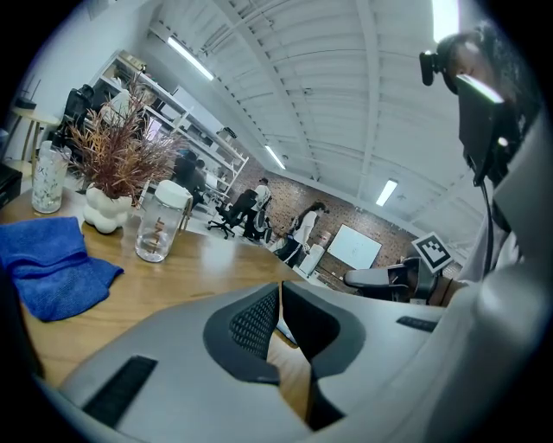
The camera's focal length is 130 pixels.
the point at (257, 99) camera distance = 2.25 metres
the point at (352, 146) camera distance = 2.20 metres
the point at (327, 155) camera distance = 2.91 metres
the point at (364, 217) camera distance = 3.31 metres
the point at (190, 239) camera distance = 0.37 metres
